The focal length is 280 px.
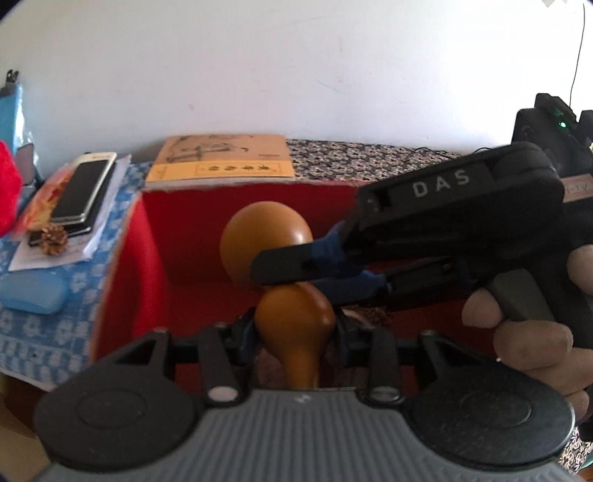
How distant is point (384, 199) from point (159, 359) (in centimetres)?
9.1

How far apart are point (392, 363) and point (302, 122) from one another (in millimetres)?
575

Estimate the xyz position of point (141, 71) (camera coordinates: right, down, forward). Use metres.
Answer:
(-0.325, -0.346, 0.392)

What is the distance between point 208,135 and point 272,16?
0.285 m

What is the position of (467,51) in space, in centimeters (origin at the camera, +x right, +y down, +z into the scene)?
(40.5, -48.4, 46.4)

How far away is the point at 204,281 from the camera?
11.17 inches

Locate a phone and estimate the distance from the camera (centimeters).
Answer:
[84,189], 35.4 centimeters

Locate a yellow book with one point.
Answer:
(222, 159)

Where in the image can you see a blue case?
[32,293]

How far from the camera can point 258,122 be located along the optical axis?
54.1 centimetres

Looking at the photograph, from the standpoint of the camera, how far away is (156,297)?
21.9 centimetres

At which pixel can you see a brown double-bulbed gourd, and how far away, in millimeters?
(267,237), 137 millimeters

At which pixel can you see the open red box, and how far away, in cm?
(156, 230), 22.2 cm

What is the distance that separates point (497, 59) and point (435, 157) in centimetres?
36.6

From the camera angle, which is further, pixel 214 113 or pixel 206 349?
pixel 214 113

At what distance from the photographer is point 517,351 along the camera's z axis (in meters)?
0.087

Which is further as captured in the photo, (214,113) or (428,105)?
(428,105)

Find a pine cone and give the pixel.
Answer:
(53, 241)

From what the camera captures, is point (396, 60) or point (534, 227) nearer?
point (534, 227)

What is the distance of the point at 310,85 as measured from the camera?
50.3 centimetres

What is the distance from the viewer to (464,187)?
7.6cm

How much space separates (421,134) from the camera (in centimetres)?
63.3

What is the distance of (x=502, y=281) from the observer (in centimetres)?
9.6
